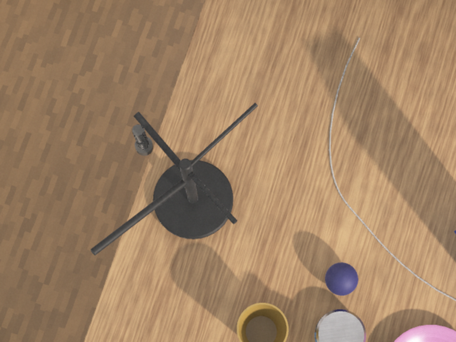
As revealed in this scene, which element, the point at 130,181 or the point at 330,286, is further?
the point at 130,181

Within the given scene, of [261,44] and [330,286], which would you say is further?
[261,44]

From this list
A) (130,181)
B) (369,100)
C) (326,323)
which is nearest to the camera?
(326,323)

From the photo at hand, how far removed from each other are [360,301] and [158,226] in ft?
1.241

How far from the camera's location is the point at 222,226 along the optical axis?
1554 mm

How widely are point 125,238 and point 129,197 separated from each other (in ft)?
2.830

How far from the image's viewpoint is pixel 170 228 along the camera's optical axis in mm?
1544

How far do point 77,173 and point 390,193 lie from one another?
111.3 centimetres

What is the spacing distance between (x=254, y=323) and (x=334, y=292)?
0.148m

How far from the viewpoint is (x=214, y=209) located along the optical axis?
155.1 centimetres

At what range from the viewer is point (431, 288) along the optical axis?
1.529 meters

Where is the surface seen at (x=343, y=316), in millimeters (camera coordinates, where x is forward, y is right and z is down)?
(1484, 196, 246)

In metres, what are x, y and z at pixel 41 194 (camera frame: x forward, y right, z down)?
(2.416, -0.513, 0.064)

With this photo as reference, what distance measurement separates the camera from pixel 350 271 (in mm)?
1486

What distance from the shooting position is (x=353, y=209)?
1561 mm

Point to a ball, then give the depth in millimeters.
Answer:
(341, 278), 1478 millimeters

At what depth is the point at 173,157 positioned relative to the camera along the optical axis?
1369 millimetres

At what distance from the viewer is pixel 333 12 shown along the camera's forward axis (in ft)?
5.426
